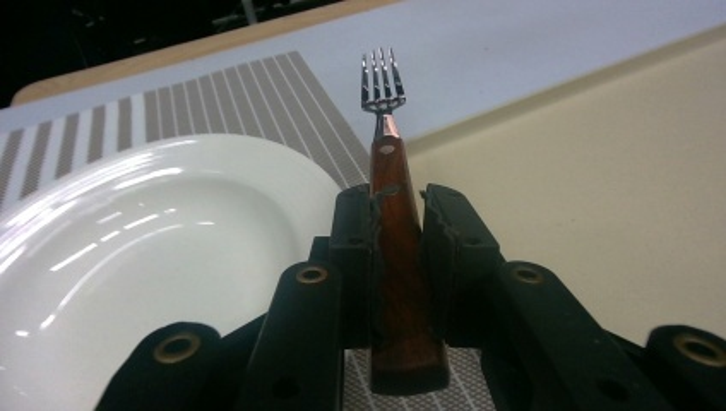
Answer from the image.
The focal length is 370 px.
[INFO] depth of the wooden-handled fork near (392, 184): 5.3 inches
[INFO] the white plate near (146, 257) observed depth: 8.3 inches
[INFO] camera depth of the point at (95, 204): 8.5 inches
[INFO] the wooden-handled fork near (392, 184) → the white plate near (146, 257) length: 6.3 inches
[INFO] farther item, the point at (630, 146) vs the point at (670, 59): the point at (670, 59)
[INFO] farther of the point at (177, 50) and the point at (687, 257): the point at (177, 50)
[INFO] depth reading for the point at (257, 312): 7.2 inches
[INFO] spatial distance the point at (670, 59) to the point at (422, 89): 8.0 inches
